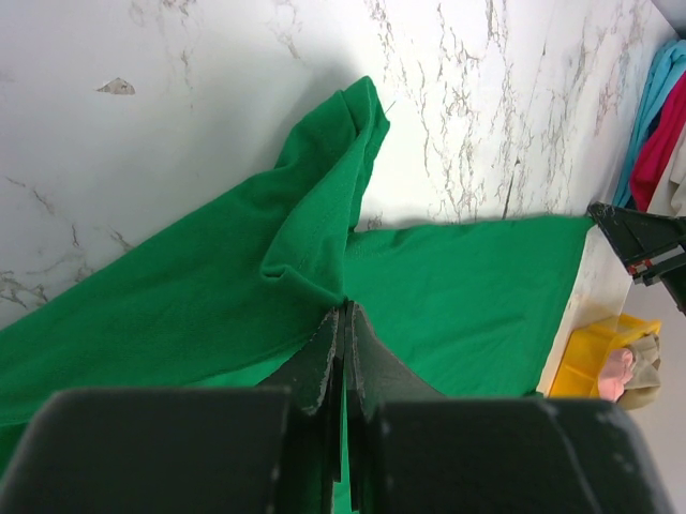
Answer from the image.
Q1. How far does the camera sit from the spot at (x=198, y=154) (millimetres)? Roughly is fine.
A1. 172 millimeters

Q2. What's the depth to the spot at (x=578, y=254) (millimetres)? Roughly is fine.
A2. 486 millimeters

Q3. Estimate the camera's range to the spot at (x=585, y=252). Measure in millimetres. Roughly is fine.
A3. 523 millimeters

